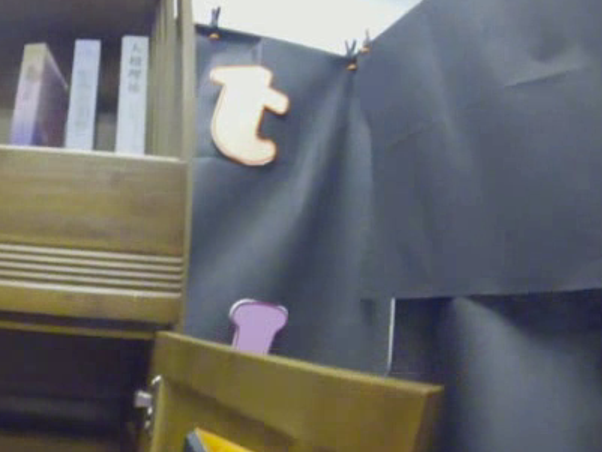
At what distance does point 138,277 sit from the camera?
346 millimetres

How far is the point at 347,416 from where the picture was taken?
158 mm

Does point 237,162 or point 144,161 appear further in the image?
point 237,162

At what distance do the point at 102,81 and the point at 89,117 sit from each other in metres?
0.112

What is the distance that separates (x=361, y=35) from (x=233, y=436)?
4.946 ft

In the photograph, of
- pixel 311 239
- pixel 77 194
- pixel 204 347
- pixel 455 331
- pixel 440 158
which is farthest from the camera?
pixel 311 239

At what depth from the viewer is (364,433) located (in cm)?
14.9

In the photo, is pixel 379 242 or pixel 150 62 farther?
pixel 379 242

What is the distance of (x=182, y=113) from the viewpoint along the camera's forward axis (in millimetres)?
414

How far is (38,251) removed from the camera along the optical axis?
12.43 inches

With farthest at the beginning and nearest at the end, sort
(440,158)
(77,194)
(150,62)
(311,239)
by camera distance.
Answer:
(311,239)
(440,158)
(150,62)
(77,194)

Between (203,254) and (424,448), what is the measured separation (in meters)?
0.864

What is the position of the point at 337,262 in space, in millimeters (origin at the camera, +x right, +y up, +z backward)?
(85, -90, -1114)

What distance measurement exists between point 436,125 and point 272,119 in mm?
386

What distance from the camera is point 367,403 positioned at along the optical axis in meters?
0.152

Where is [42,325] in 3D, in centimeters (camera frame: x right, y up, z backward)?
(-19.0, -8.6, -31.6)

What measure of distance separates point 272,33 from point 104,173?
113.2 cm

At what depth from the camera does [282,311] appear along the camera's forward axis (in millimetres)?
1022

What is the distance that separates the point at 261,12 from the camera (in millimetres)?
1345

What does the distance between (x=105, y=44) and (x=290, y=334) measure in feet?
2.439

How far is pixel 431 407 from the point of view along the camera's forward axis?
134mm

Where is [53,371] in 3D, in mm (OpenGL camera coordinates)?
(-339, -241, -589)

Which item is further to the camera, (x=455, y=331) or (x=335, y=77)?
(x=335, y=77)
